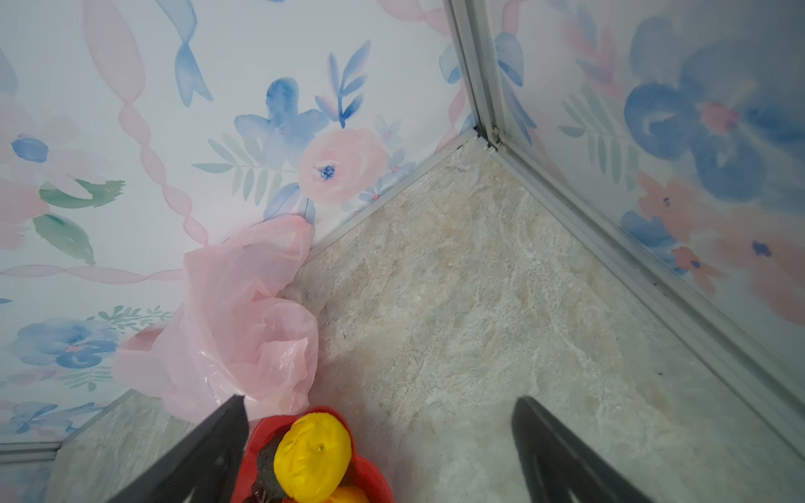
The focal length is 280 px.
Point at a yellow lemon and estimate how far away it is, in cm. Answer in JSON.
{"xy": [314, 453], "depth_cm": 26.0}
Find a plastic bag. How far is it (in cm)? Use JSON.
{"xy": [239, 339], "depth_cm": 35.0}
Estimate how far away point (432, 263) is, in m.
0.387
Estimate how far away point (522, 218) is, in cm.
35.2
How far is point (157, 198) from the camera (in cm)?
39.2
